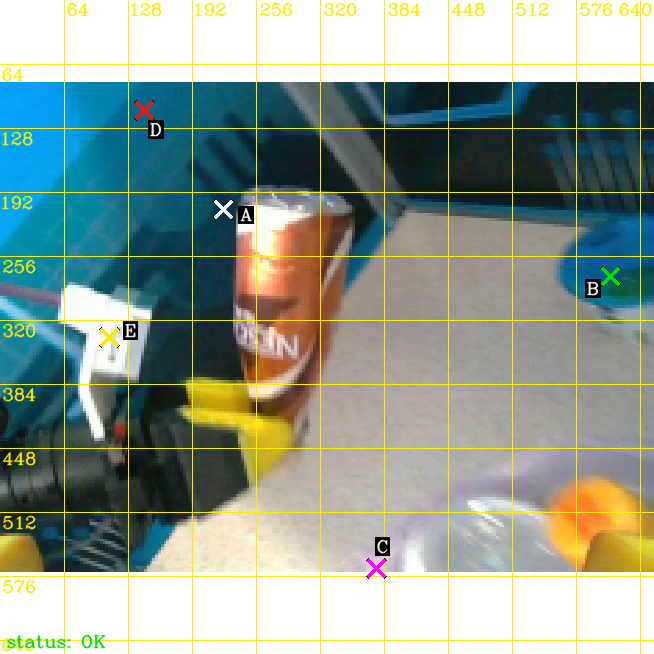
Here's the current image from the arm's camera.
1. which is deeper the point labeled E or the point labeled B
the point labeled B
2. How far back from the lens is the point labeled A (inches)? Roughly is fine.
about 31 inches
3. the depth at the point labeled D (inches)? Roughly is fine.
about 27 inches
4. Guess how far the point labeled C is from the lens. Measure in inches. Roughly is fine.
about 9 inches
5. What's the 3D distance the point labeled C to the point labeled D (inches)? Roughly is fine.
about 25 inches
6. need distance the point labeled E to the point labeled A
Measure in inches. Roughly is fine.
about 21 inches
